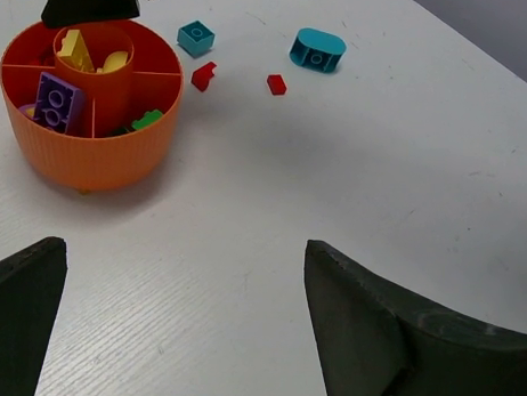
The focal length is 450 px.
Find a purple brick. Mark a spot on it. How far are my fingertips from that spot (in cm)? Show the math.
Where the fingertips would meet: at (182, 247), depth ≈ 14.9 cm
Purple brick: at (59, 100), depth ≈ 34.8 cm
Forward = object depth − fingertip depth = 34.8 − 14.9 = 19.9 cm
Right of the fingertips ≈ -10.3 cm
Down from the fingertips ≈ -9.2 cm
Distance = √(forward² + right² + down²) = √(19.9² + (-10.3)² + (-9.2)²) = 24.2 cm
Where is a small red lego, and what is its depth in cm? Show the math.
Pixel: (201, 78)
Opposite edges: (196, 87), (210, 62)
Span in the image = √((210 − 196)² + (87 − 62)²) = 29 px
Physical span ≈ 3.4 cm
Depth = focal length × physical span ÷ span in the image = 450 × 3.4 ÷ 29 = 52.8 cm
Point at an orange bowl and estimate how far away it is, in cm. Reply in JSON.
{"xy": [95, 161], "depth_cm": 35.7}
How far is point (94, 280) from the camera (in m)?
0.376
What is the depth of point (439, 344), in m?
0.065
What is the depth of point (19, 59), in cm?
38.3
